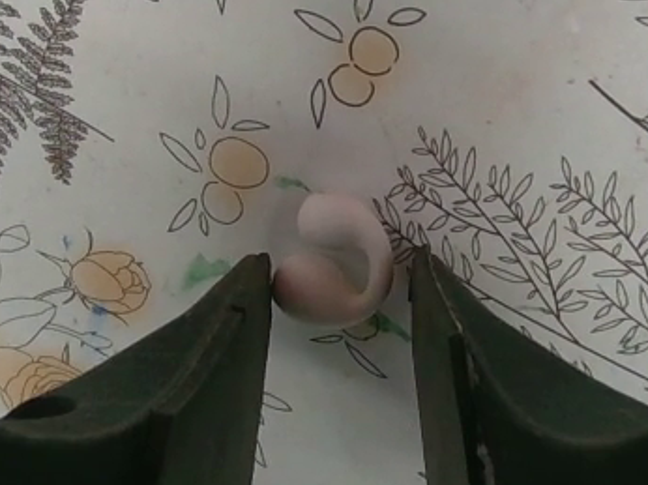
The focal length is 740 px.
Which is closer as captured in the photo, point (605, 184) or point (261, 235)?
point (605, 184)

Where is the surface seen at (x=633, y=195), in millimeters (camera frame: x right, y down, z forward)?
(59, -9, 137)

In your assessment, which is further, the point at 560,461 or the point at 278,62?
the point at 278,62

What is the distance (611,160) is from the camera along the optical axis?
0.135 m

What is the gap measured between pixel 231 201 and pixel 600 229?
75mm

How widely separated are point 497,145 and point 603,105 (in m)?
0.021

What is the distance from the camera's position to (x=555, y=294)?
14.9 cm

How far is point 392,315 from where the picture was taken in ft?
0.520

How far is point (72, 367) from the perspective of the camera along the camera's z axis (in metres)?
0.183

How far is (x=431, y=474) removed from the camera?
0.373ft

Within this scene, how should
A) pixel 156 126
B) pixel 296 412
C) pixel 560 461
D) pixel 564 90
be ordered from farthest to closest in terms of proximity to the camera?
pixel 296 412 > pixel 156 126 > pixel 564 90 > pixel 560 461

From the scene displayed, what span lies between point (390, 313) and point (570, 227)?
0.136 feet

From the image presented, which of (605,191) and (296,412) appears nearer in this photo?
(605,191)

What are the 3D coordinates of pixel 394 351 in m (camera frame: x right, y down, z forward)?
(0.015, 0.023, 0.162)

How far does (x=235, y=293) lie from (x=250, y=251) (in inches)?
1.60

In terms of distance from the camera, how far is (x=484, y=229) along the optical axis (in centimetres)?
14.6

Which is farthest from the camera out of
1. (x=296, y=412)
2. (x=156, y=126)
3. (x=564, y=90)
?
(x=296, y=412)

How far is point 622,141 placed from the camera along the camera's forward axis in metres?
0.134

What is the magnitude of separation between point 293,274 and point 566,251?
0.055 meters

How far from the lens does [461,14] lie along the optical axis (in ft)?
0.429

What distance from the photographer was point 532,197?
14.2cm

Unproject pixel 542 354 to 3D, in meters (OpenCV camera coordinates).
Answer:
(0.028, 0.014, 0.094)

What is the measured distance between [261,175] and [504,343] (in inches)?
2.82
